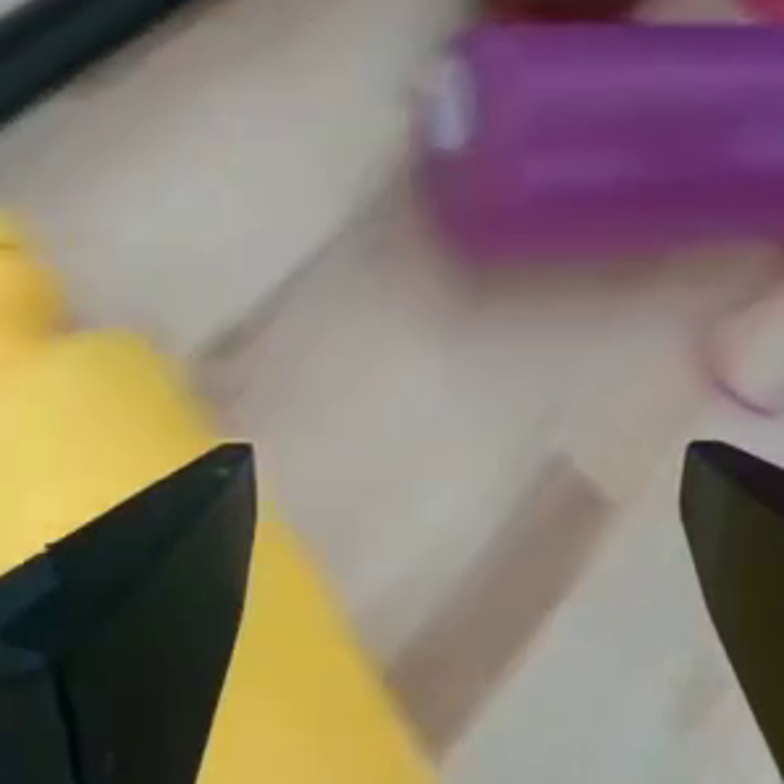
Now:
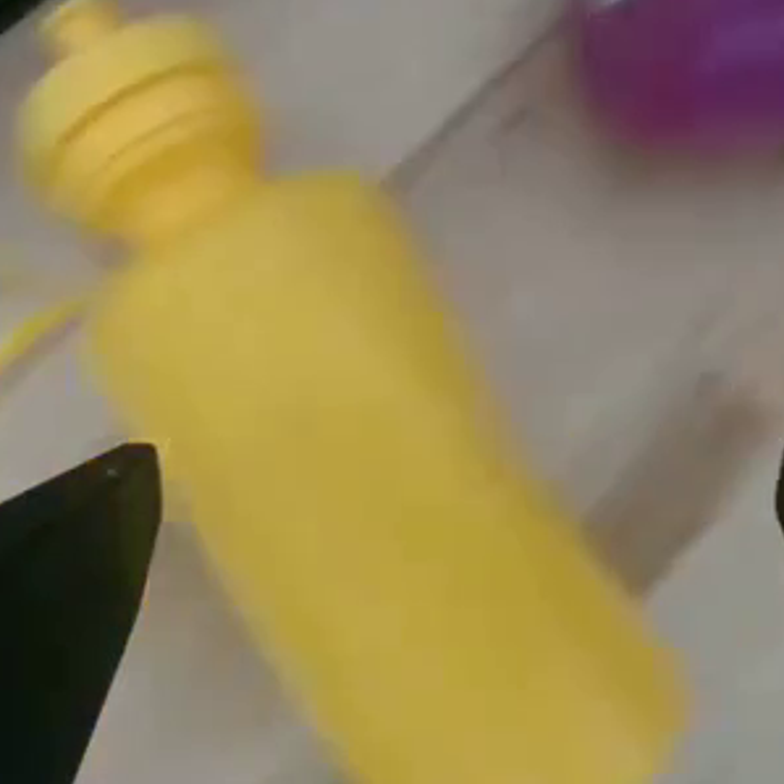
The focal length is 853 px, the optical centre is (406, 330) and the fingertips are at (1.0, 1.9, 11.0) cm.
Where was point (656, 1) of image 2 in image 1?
[474, 144]
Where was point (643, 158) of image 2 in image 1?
[482, 274]
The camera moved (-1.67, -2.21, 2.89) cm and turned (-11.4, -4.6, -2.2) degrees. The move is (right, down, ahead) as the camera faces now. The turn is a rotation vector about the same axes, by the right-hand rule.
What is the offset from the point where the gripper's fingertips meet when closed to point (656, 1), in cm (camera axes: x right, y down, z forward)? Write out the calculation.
Same point in image 1: (474, 144)
Lens distortion: small
With the camera's turn undone = (474, 144) rotated by (11.4, 4.6, 2.2) degrees = (562, -43)
Parallax in x = 562 − 656 = -94 px
Pixels from centre = 562 − 406 = 156 px
Depth = (focal length × move right − pixels from centre × move ahead) ÷ parallax = (853 × (-1.67) − 156 × 2.89) ÷ (-94) = (-1424.51 − 450.84) ÷ (-94) = -1875.35 ÷ (-94) = 20.0 cm
Right of the camera = (x − centre x) × depth ÷ focal length = (656 − 406) × 20.0 ÷ 853 = 5.9 cm
Down from the camera = (y − centre y) × depth ÷ focal length = (1 − 330) × 20.0 ÷ 853 = -7.7 cm
Offset = (right, down, depth) − fingertips = (5.9, -7.7, 20.0) − (1.0, 1.9, 11.0) = (4.9, -9.6, 9.0) cm
Between the fingers? no
